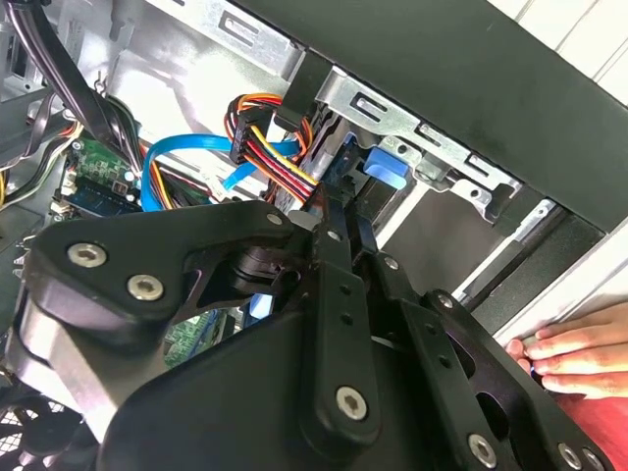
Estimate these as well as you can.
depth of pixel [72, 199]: 29.0 cm.
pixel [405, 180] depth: 14.8 cm.
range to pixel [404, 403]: 8.0 cm.
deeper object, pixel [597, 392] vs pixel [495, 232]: Pixel [597, 392].
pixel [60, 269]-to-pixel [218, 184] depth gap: 19.1 cm.
